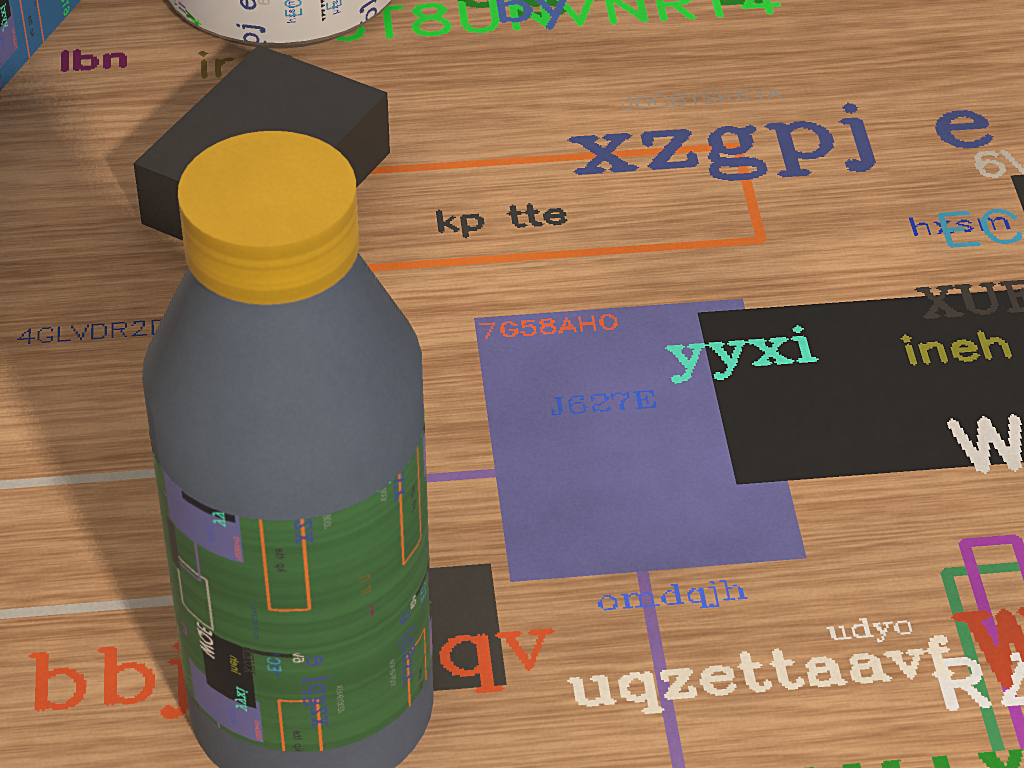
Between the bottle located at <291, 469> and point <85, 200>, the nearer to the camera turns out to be the bottle located at <291, 469>.
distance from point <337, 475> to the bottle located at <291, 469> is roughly 9 mm
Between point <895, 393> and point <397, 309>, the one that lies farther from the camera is point <895, 393>.
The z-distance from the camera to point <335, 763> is 510 mm.
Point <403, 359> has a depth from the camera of 459 mm.
